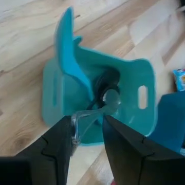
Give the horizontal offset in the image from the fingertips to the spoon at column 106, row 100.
Right by 34 millimeters

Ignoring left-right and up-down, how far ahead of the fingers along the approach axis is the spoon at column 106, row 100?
114 millimeters

